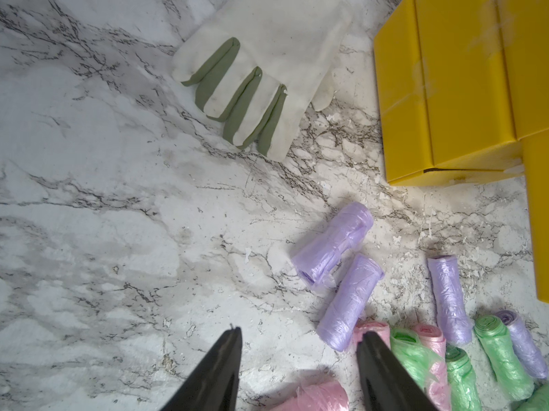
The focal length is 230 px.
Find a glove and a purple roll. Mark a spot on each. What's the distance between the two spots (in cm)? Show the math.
Glove: at (256, 57), depth: about 26.5 cm
Purple roll: at (336, 324), depth: about 24.2 cm
Difference in the image plane: about 29.0 cm
Depth difference = 26.5 - 24.2 = 2.3 cm
Straight-line distance = sqrt(difference in the image plane^2 + depth difference^2) = sqrt(29.0^2 + 2.3^2) = 29.1 cm
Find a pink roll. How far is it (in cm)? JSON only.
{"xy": [430, 334], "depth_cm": 28.5}
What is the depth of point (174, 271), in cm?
22.2
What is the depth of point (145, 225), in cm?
21.8
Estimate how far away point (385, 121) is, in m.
0.312
